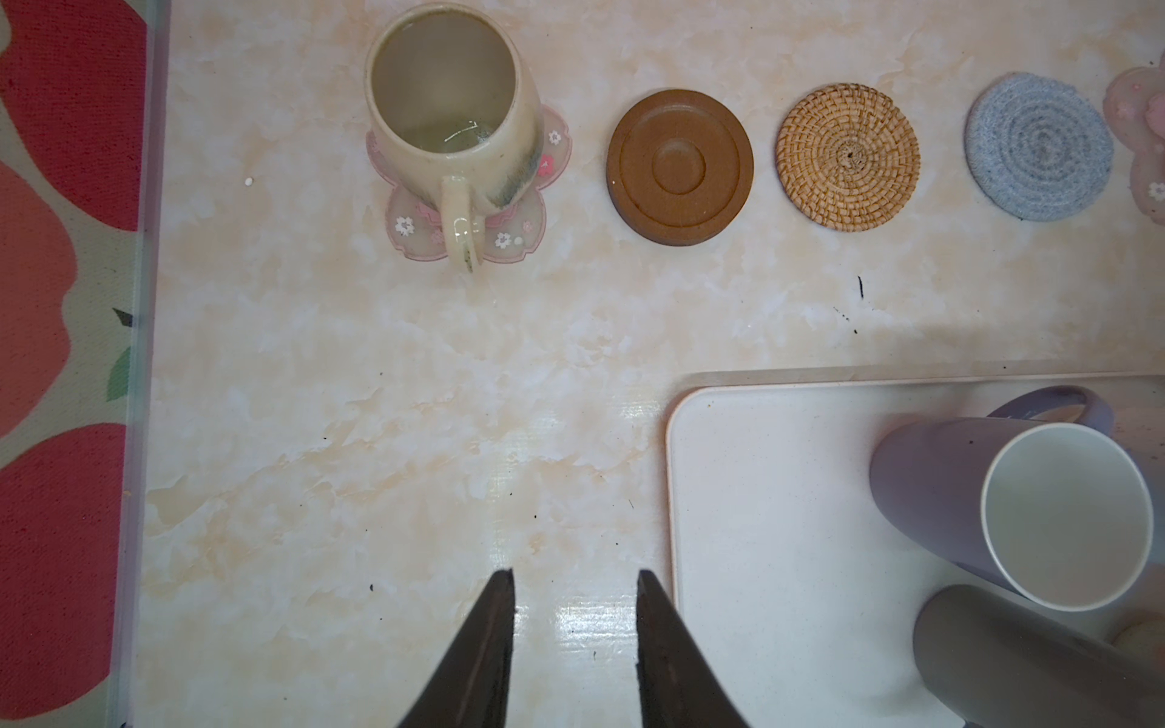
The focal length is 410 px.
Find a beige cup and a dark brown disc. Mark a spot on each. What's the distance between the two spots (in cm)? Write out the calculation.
Beige cup: at (451, 94), depth ≈ 27.7 cm
Dark brown disc: at (681, 150), depth ≈ 30.8 cm
Gap in the image plane ≈ 16.6 cm
Depth gap = 30.8 − 27.7 = 3.1 cm
Straight-line distance = √(gap in the image plane² + depth gap²) = √(16.6² + 3.1²) = 16.9 cm
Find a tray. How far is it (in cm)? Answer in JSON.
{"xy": [803, 582], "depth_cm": 28.5}
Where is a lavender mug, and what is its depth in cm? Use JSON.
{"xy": [1057, 547], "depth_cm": 23.2}
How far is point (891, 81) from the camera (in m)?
0.320
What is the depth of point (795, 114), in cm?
31.3
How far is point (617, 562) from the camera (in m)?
0.288
